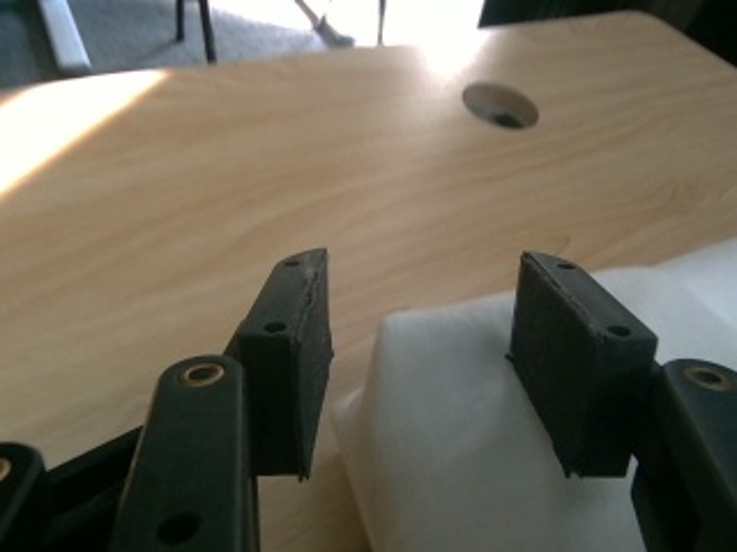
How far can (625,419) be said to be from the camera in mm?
75

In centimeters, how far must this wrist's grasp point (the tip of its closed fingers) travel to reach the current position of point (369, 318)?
8.6

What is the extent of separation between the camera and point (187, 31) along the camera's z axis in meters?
1.439

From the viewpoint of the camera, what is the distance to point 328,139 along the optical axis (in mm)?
263

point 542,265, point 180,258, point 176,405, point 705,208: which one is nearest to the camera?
point 176,405

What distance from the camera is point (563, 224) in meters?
0.250

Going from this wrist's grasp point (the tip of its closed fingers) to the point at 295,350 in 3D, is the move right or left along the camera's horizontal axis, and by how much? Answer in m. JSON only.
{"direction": "left", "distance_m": 0.023}

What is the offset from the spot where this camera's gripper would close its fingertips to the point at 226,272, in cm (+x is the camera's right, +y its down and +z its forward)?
(-6.8, -0.9, 8.7)

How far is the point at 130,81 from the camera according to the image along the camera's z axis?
0.883 ft

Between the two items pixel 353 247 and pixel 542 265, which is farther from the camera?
pixel 353 247

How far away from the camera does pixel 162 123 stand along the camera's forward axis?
0.826 ft

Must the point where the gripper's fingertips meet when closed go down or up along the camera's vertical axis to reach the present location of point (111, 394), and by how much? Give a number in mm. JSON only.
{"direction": "down", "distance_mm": 31}

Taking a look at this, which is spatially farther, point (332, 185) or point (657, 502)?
point (332, 185)

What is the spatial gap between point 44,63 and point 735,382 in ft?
5.144

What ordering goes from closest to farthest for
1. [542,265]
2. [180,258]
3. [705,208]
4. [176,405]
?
[176,405] → [542,265] → [180,258] → [705,208]

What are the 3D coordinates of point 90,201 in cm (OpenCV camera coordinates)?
(-11.8, -3.2, 21.3)

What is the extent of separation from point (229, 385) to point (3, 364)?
14.1 cm

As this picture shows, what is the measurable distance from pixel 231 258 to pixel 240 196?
0.037 metres

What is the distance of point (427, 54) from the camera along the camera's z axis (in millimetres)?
337

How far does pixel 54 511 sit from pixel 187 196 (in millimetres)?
179

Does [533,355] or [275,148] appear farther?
[275,148]

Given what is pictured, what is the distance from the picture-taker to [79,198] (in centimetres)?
21.3

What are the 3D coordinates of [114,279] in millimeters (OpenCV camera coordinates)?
(-97, 1, 191)

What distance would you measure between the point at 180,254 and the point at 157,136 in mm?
77

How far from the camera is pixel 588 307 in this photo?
0.080 metres

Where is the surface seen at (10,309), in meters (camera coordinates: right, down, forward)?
(-0.126, 0.012, 0.177)

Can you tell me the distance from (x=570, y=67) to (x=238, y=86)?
0.235 m
